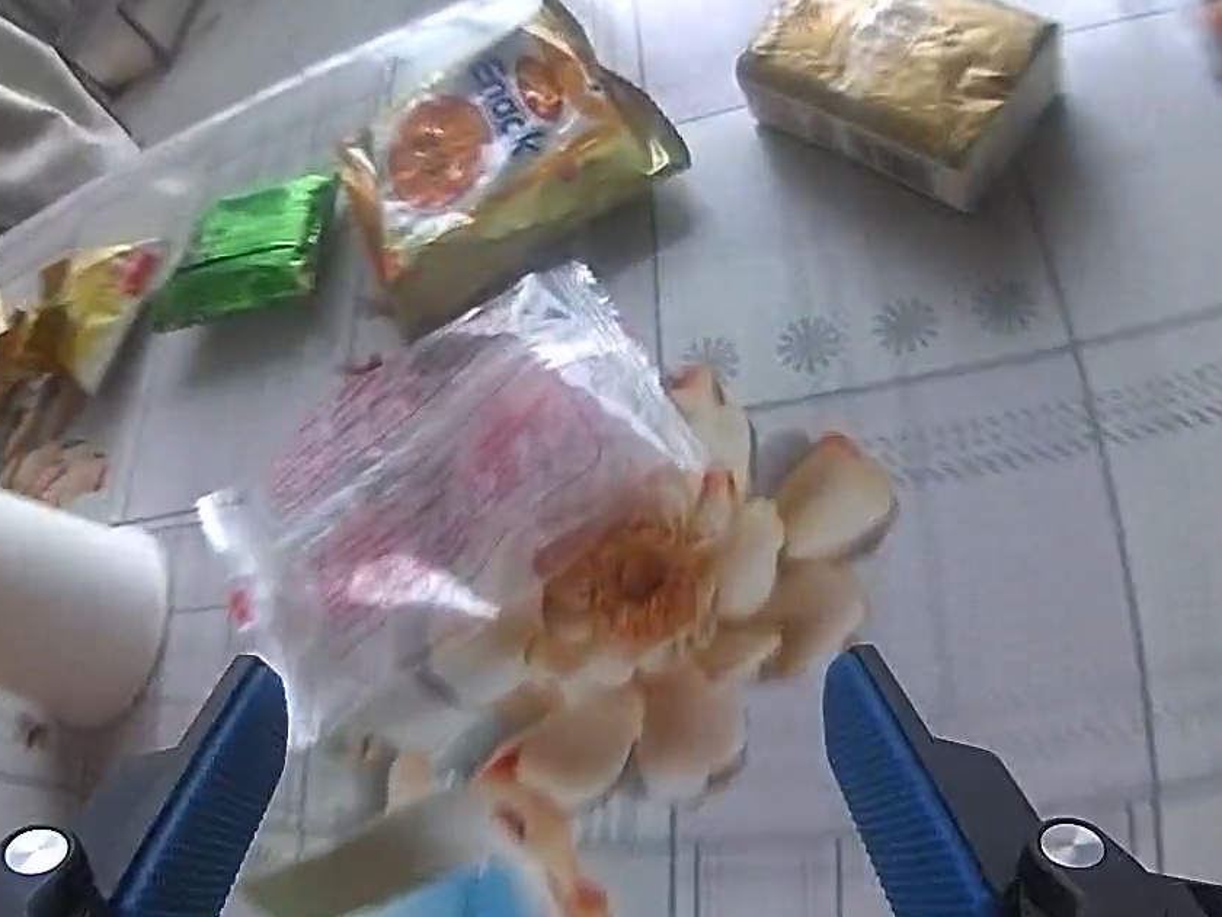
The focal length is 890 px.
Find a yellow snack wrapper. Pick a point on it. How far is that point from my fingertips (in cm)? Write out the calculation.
Where the fingertips would meet: pixel (570, 683), depth ≈ 12.9 cm
Yellow snack wrapper: pixel (525, 141), depth ≈ 22.9 cm
Ahead = object depth - fingertip depth = 22.9 - 12.9 = 10.0 cm
Right of the fingertips ≈ -1.1 cm
Down from the fingertips ≈ -11.6 cm
Total distance = sqrt(ahead^2 + right^2 + down^2) = sqrt(10.0^2 + (-1.1)^2 + (-11.6)^2) = 15.4 cm
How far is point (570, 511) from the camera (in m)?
0.191
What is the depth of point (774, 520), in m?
0.176
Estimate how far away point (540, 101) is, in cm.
23.0
